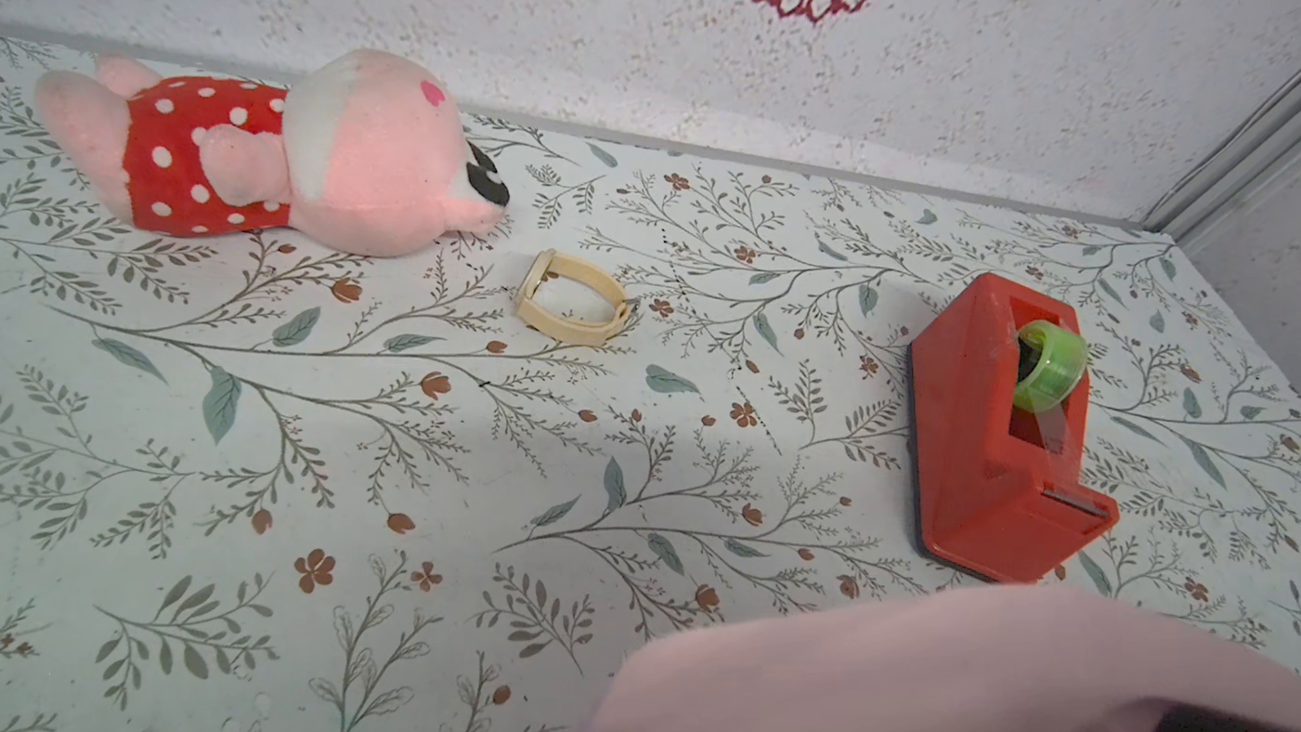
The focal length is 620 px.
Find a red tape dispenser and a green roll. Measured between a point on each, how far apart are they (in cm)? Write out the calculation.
Red tape dispenser: at (1006, 513), depth ≈ 29.3 cm
Green roll: at (1061, 362), depth ≈ 31.4 cm
Difference in the image plane ≈ 8.2 cm
Depth difference = 31.4 - 29.3 = 2.1 cm
Distance = √(difference in the image plane² + depth difference²) = √(8.2² + 2.1²) = 8.5 cm
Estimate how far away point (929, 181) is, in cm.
57.4
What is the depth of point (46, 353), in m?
0.284
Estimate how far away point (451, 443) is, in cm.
30.5
